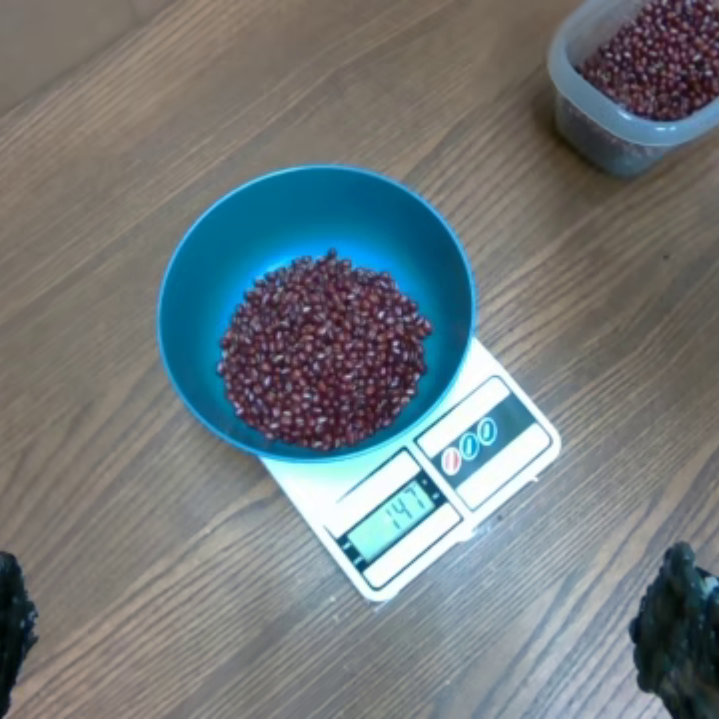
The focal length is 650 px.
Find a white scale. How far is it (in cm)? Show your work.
Location: (394, 502)
Endpoints: (318, 535), (518, 385)
Size in the image = sqrt((518 - 318)**2 + (535 - 385)**2) = 250 px
Real size ~ 15.2 cm
Depth = focal length * real size / size in the image = 650 * 15.2 / 250 = 39.5 cm
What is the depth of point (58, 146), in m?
0.509
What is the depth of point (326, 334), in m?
0.377
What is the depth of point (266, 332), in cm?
38.7
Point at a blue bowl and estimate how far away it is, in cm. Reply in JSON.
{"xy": [306, 210], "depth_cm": 39.1}
